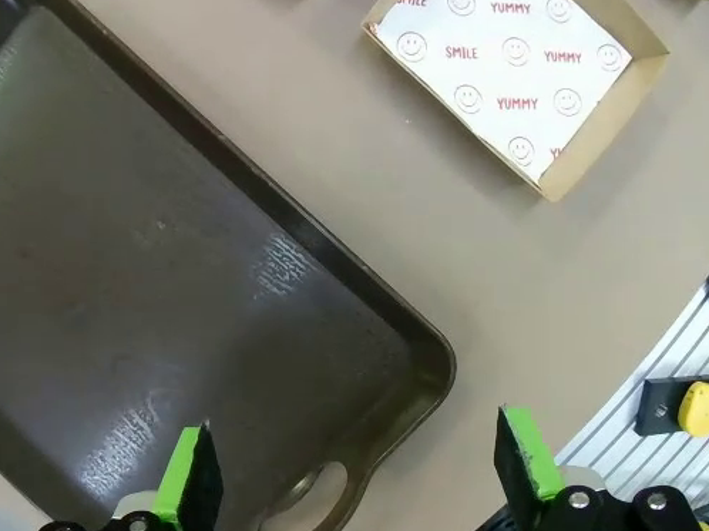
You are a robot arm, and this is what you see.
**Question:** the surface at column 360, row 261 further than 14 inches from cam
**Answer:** No.

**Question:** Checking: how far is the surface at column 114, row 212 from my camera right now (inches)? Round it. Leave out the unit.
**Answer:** 11

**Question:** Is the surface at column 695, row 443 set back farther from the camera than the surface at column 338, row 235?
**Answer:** Yes.

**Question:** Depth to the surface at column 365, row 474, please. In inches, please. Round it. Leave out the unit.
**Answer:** 11

